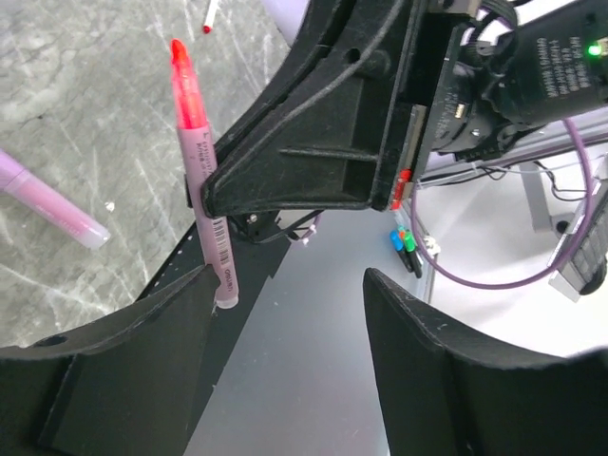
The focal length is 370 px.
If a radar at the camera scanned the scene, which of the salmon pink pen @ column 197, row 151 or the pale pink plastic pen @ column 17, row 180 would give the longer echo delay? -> the pale pink plastic pen
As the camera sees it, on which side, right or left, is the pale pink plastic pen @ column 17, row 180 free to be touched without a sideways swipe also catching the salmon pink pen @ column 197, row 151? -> left
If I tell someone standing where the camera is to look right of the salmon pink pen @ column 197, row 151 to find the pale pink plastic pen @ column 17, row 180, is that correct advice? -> no
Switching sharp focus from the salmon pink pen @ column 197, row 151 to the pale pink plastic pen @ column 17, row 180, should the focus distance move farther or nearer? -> farther
